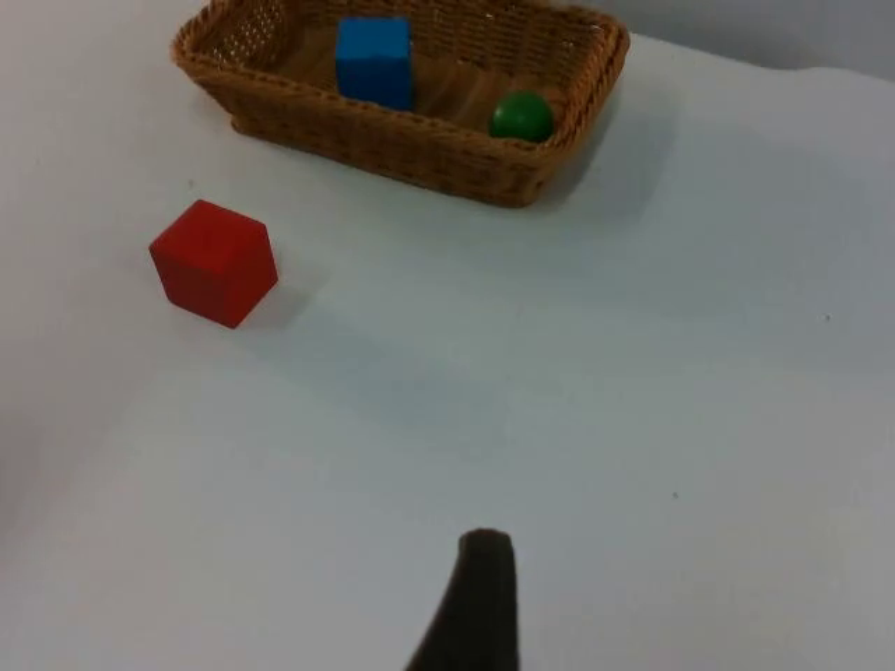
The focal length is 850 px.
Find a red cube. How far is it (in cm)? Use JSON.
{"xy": [214, 262], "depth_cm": 48.3}
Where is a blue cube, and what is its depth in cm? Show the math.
Location: (374, 60)
Endpoints: (336, 64), (410, 64)
Span in pixels = 410 - 336 = 74 px
Physical span ≈ 5.1 cm
Distance from the camera = focal length × physical span / span in pixels = 850 × 5.1 / 74 = 58.6 cm
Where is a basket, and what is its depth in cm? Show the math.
Location: (418, 155)
Endpoints: (218, 104), (604, 104)
Span in pixels = 604 - 218 = 386 px
Physical span ≈ 26.9 cm
Distance from the camera = focal length × physical span / span in pixels = 850 × 26.9 / 386 = 59.2 cm
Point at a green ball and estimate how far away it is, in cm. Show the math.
Location: (523, 116)
Endpoints: (493, 111), (553, 119)
Span in pixels = √((553 - 493)² + (119 - 111)²) = 61 px
Physical span ≈ 4.1 cm
Distance from the camera = focal length × physical span / span in pixels = 850 × 4.1 / 61 = 57.1 cm
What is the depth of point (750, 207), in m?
0.592
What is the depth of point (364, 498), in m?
0.447
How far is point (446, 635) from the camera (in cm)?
8.9
